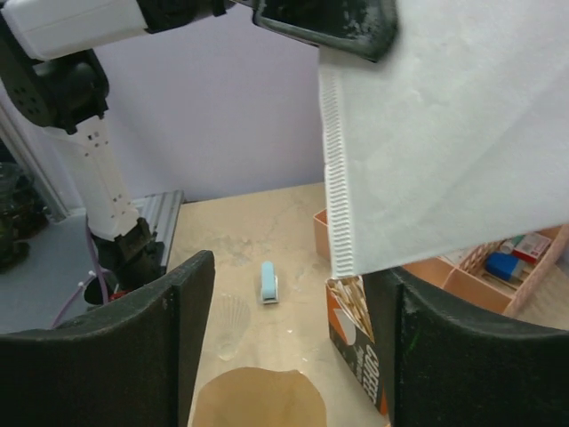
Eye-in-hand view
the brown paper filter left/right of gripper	Left
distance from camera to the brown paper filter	26.1 centimetres
